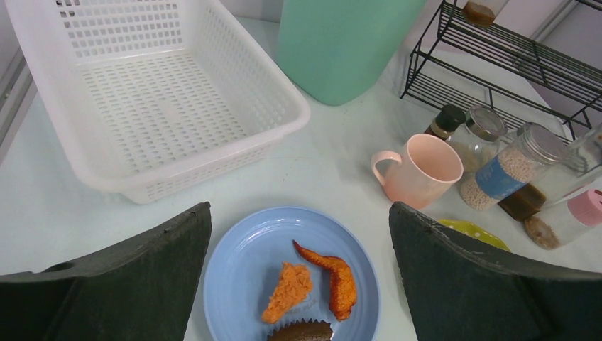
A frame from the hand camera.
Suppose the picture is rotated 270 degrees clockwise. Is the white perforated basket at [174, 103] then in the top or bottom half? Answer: bottom
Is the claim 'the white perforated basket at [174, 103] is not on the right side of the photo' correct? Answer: yes
